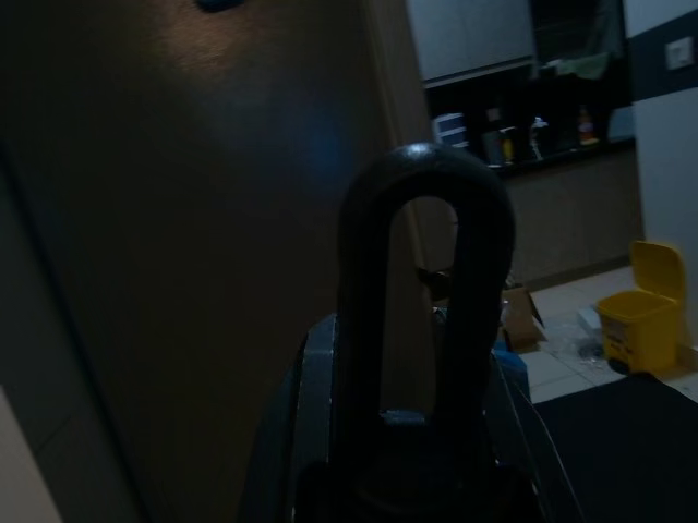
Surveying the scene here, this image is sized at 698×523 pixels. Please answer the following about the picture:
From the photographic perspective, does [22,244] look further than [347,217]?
Yes

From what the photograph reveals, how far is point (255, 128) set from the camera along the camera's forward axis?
1.857 ft

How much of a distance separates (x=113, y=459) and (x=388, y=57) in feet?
2.204

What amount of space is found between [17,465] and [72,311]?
0.617 feet

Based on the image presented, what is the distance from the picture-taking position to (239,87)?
0.560 metres

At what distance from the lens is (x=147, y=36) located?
554 mm

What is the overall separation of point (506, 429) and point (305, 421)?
0.033 m

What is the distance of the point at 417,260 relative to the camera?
60.7cm

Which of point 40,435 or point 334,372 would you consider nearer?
point 334,372

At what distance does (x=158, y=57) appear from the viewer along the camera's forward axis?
557 mm

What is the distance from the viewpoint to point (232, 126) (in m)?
0.565

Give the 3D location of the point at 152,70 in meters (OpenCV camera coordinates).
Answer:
(-0.250, -0.238, 0.559)

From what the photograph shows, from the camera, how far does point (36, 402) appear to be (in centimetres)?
53.0

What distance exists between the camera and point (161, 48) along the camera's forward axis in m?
0.557

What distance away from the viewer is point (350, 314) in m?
0.072

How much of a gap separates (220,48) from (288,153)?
153 mm

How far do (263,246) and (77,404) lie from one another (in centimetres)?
32.7

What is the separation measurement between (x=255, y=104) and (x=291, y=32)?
10.0 centimetres

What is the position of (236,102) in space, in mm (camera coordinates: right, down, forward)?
(-145, -198, 562)

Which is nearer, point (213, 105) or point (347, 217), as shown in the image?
point (347, 217)

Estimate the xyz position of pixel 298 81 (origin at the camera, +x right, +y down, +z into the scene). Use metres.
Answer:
(-0.066, -0.225, 0.560)
